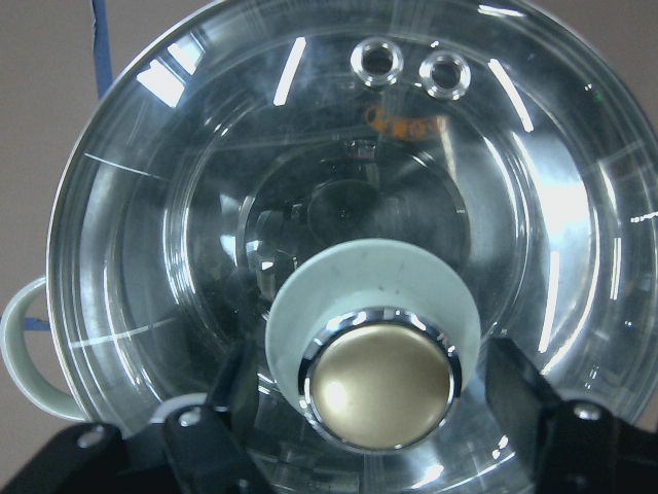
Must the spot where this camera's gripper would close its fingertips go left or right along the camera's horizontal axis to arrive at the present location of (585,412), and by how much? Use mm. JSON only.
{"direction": "right", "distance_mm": 44}

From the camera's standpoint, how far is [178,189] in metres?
0.224

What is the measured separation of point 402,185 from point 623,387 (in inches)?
5.62

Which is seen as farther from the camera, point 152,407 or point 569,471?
point 152,407

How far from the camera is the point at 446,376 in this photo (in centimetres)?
12.9

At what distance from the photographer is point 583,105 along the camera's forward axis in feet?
0.591

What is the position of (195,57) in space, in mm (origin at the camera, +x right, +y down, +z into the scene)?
(-52, -70, 178)

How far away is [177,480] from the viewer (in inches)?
3.19

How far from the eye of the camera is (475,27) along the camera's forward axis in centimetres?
17.2

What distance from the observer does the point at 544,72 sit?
6.98 inches

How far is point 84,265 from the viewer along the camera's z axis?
0.190m

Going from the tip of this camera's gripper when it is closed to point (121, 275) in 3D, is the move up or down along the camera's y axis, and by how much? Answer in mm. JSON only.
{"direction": "up", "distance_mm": 26}

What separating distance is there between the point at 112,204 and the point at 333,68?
0.106 m

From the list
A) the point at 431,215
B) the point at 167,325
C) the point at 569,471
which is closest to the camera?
the point at 569,471

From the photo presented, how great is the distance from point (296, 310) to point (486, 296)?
0.496ft

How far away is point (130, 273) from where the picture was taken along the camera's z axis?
0.210 m

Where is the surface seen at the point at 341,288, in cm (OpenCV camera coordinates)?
(0.1, 1.3, 14.0)

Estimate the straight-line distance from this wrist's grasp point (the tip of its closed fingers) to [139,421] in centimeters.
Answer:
11.5

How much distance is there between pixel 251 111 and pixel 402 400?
0.145 metres

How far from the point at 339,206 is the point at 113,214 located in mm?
124

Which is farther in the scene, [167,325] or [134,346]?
[167,325]

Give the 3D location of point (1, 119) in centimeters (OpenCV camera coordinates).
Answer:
(-20.9, -7.8, 29.7)

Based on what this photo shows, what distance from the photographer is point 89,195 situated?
7.14 inches

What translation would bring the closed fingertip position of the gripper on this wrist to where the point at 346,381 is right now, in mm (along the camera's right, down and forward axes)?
(-9, -2, -30)

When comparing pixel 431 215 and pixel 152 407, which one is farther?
pixel 431 215

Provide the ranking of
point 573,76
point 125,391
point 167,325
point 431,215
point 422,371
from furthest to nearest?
point 431,215
point 167,325
point 125,391
point 573,76
point 422,371
